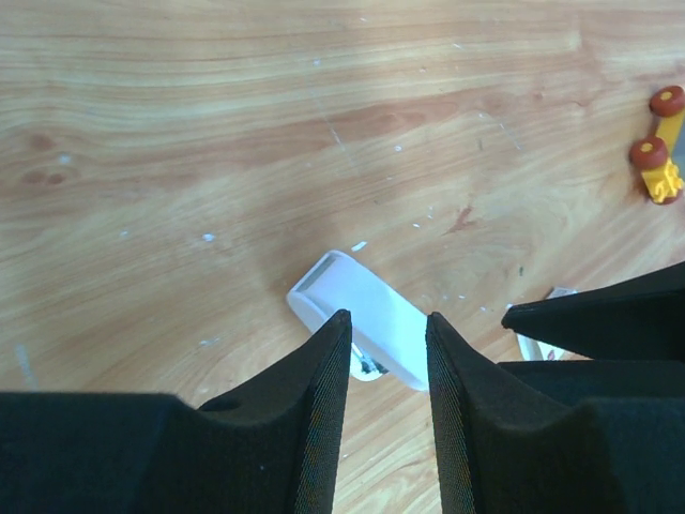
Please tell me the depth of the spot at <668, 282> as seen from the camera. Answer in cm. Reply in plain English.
Measured from the camera, the spot at <668, 282> is 15.0 centimeters away.
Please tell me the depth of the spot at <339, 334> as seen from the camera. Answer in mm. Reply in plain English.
The depth of the spot at <339, 334> is 119 millimeters.
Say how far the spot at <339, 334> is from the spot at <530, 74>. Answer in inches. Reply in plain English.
A string stretched from the spot at <339, 334> to the spot at <530, 74> would measure 10.0 inches.
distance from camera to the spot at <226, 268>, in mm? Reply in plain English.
The spot at <226, 268> sits 185 millimeters from the camera.
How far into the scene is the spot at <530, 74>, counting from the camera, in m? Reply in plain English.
In this image, the depth of the spot at <530, 74> is roughly 0.291 meters.
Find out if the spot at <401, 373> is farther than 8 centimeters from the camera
Yes.
